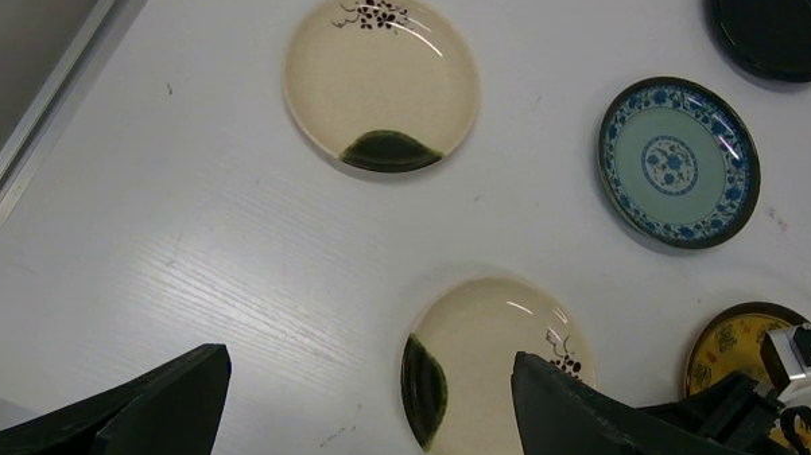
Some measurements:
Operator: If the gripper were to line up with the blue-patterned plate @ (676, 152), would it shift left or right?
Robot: right
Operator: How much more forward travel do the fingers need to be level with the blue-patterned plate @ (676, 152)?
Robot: 30.2 centimetres
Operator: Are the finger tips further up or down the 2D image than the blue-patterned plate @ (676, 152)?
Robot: down
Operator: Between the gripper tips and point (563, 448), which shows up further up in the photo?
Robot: the gripper tips
